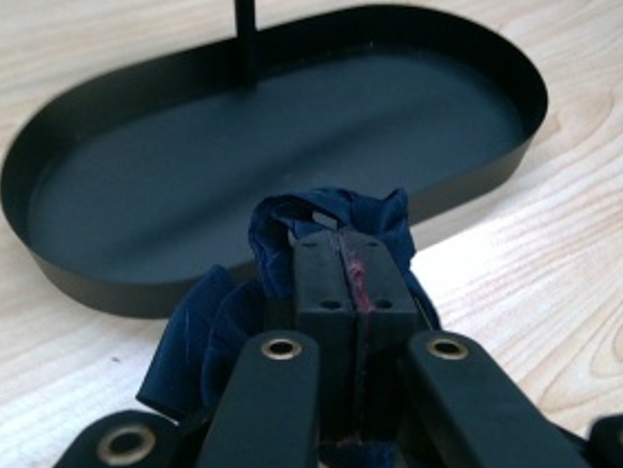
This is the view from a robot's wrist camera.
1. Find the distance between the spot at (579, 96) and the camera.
Estimated at 32.4 centimeters.
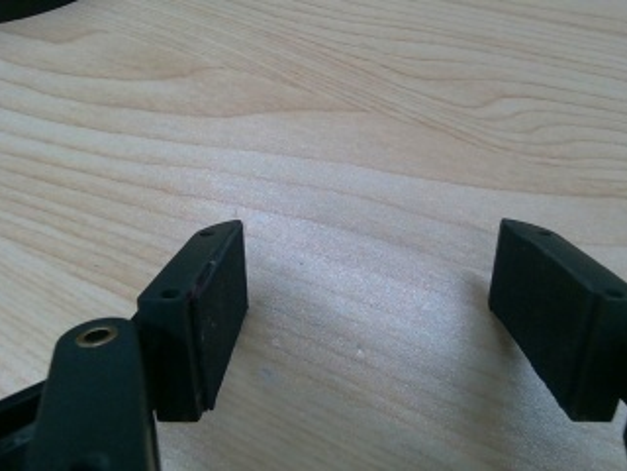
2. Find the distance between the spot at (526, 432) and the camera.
Estimated at 9.0 centimeters.
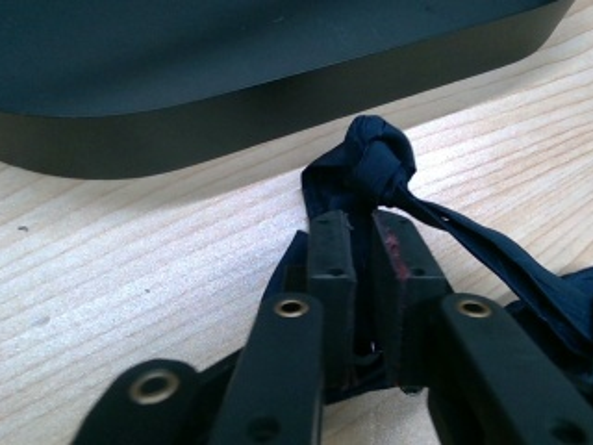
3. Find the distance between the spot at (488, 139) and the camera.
Estimated at 15.5 centimeters.
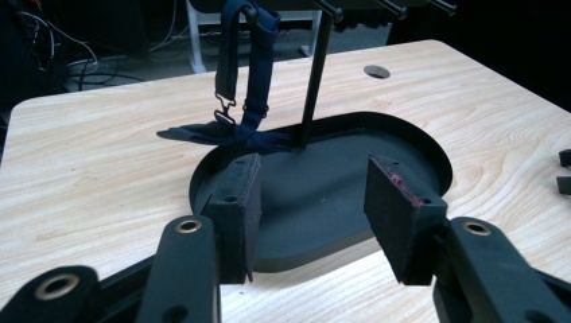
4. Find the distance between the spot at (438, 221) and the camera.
Estimated at 7.2 centimeters.
